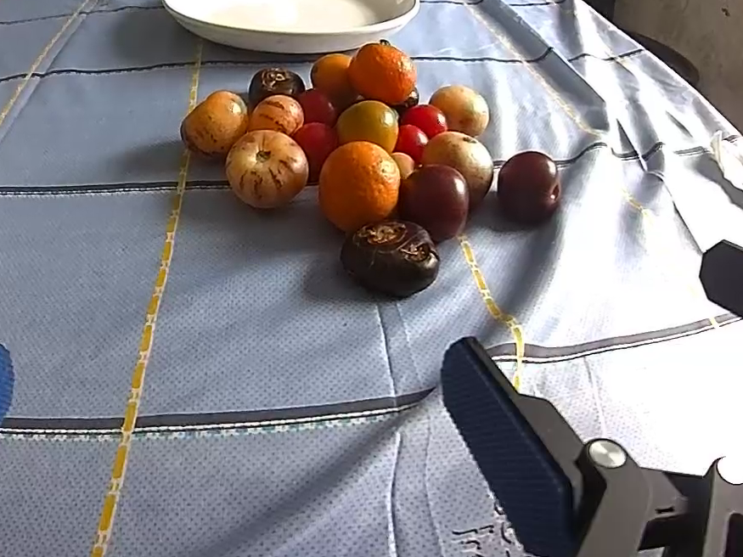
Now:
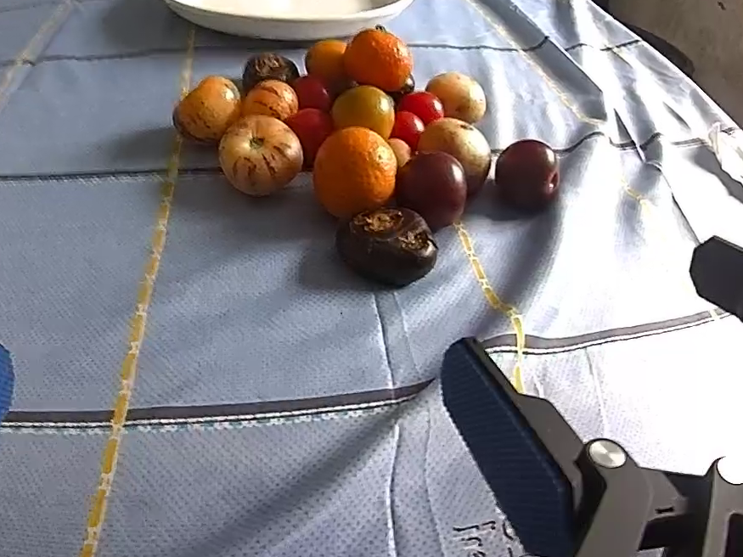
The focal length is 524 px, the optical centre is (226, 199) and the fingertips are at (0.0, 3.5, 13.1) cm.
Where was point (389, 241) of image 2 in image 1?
[392, 253]
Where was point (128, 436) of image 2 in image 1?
[137, 443]
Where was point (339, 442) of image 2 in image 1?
[341, 449]
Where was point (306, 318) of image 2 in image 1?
[310, 329]
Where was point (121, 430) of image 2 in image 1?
[131, 437]
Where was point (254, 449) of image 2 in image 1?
[259, 455]
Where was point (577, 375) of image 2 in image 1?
[576, 383]
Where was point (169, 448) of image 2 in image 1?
[176, 454]
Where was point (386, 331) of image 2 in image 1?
[389, 341]
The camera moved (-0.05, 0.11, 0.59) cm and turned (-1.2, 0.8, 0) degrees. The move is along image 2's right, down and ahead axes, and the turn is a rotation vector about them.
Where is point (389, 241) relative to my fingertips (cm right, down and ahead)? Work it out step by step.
In image 1: (392, 253)
Lens distortion: small
With the camera's turn undone = (392, 253) rotated by (1.2, -0.8, 0) degrees = (384, 242)
Shift in x = 384 − 389 = -5 px, too small to triangulate
Depth by eye ≈ 22.3 cm
Right of the camera ≈ 7.2 cm
Down from the camera ≈ 1.9 cm
Offset = (right, down, depth) − fingertips = (7.2, 1.9, 22.3) − (0.0, 3.5, 13.1) = (7.2, -1.6, 9.2) cm
Between the fingers? no
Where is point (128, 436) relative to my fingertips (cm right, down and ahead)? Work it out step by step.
In image 1: (137, 443)
Lens distortion: too large to triangulate
Depth by eye ≈ 17.3 cm
Right of the camera ≈ -3.5 cm
Down from the camera ≈ 8.6 cm
Offset = (right, down, depth) − fingertips = (-3.5, 8.6, 17.3) − (0.0, 3.5, 13.1) = (-3.5, 5.1, 4.2) cm
Between the fingers? no
